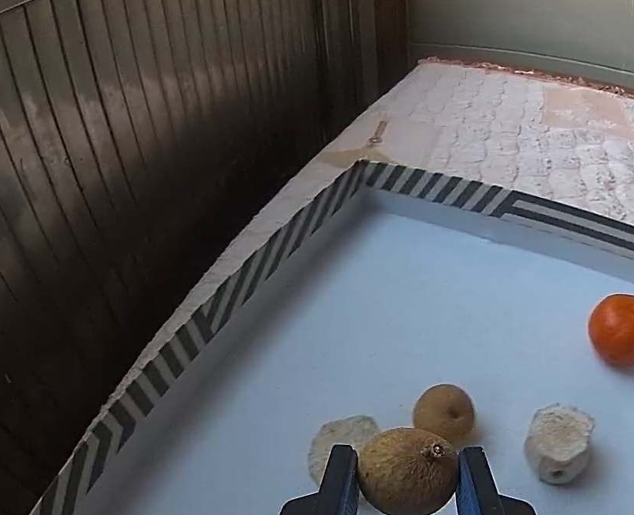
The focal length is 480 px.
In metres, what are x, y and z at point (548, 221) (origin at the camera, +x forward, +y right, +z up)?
(0.244, 0.127, 0.024)

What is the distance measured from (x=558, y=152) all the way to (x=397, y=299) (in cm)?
23.6

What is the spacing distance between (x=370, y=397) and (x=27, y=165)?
0.858ft

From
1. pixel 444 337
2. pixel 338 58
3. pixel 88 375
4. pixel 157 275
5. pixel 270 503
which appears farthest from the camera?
pixel 338 58

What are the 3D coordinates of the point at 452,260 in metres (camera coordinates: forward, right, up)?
(0.261, 0.076, -0.001)

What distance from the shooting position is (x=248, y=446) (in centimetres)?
18.6

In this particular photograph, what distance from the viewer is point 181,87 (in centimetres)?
39.9

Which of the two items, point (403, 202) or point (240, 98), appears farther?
point (240, 98)

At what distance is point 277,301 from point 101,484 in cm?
12.7

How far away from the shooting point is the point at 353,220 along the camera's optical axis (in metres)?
0.297

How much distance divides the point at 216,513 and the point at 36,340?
0.678ft

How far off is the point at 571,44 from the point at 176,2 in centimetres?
62.7

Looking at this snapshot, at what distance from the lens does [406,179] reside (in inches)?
11.16

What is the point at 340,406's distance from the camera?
0.196 m

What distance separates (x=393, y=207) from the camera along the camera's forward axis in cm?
29.9

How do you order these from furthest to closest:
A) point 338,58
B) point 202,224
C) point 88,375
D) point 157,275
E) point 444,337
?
point 338,58 → point 202,224 → point 157,275 → point 88,375 → point 444,337

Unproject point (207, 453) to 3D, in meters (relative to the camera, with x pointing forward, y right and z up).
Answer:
(0.186, -0.049, -0.080)

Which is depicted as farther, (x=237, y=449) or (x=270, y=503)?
(x=237, y=449)

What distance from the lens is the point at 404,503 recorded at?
0.098 metres

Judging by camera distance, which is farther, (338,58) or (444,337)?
(338,58)

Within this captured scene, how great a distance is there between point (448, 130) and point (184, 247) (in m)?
0.265

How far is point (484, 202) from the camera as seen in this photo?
0.262 m

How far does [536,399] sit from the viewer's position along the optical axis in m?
0.181
